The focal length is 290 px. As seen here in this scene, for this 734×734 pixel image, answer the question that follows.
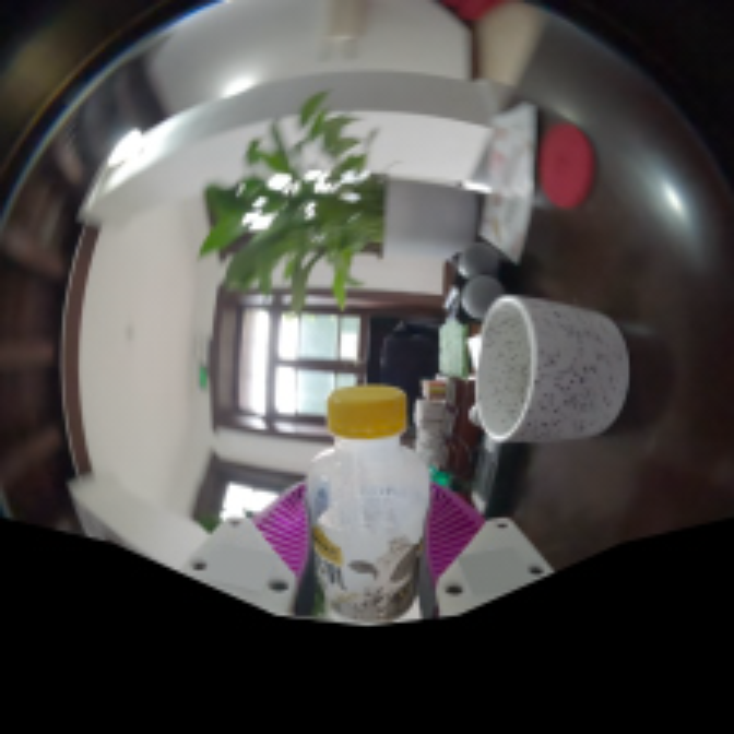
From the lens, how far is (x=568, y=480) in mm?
196

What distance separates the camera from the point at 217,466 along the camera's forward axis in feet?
11.331

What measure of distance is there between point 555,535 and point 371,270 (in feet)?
12.596

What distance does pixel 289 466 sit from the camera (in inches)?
138.31

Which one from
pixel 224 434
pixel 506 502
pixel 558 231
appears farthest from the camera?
pixel 224 434

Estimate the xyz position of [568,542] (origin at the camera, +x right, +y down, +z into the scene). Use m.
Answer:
(0.176, 0.155, 0.164)

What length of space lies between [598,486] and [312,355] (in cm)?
387.1

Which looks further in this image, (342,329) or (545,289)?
(342,329)

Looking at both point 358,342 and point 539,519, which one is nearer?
point 539,519

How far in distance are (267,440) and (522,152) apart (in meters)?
3.875

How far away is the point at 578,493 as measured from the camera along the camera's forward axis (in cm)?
17.5

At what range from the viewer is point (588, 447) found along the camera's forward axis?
6.98 inches

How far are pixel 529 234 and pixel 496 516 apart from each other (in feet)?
1.214

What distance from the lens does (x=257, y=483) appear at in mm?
3433

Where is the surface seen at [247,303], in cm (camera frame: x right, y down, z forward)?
(-179.6, -93.9, 394.2)

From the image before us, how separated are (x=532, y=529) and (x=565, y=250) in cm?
29.3

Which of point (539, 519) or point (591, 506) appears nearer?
point (591, 506)

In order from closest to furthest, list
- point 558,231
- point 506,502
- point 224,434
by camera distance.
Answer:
1. point 558,231
2. point 506,502
3. point 224,434

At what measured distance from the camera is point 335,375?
152.74 inches

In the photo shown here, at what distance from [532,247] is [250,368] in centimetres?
414.4

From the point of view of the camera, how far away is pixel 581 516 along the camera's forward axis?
0.160 meters

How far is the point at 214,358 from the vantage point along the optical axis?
11.498 feet

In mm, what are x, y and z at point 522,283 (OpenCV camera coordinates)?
(200, -107, 322)
